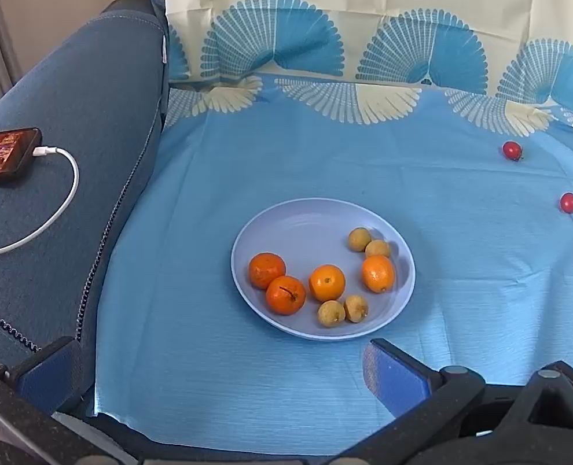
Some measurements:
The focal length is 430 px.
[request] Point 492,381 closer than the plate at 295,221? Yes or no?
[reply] yes
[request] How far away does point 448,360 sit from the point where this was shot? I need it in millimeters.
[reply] 392 mm
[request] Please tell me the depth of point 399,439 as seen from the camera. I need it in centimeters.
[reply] 7.0 cm
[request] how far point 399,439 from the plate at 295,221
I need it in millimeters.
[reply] 442 mm
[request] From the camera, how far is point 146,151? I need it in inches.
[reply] 23.1 in
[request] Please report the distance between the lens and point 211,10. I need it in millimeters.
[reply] 666 mm
